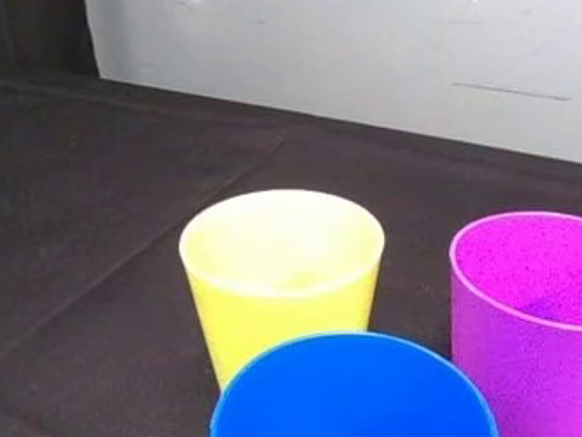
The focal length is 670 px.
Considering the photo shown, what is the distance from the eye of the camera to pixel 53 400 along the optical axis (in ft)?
0.868

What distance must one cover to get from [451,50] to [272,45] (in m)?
0.225

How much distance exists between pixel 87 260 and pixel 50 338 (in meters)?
0.066

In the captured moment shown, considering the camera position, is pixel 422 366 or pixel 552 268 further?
pixel 552 268

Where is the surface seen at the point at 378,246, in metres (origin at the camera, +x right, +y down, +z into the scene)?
(0.026, 0.009, 0.203)

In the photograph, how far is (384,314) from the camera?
0.308 meters

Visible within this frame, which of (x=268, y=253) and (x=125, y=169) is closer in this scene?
(x=268, y=253)

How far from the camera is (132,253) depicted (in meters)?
0.362

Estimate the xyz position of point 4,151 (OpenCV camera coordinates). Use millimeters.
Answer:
(-205, -48, 489)

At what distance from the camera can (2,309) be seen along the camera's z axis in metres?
0.320

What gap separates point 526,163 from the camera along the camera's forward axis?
0.444 meters

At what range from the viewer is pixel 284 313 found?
0.608 feet

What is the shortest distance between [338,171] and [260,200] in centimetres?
21.3

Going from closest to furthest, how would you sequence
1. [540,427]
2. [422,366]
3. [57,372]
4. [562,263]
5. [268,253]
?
1. [422,366]
2. [540,427]
3. [562,263]
4. [268,253]
5. [57,372]

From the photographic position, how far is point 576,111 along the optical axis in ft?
2.226

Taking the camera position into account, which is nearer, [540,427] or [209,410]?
[540,427]

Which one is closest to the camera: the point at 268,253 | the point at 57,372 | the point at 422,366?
the point at 422,366

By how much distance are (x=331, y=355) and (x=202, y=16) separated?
0.767 metres

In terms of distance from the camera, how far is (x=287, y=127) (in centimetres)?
51.2

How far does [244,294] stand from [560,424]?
0.320ft

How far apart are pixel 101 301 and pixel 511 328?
0.212 meters

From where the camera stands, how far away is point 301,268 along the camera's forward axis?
0.806 feet

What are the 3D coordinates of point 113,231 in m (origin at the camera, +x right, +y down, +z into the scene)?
(-0.100, 0.008, 0.383)
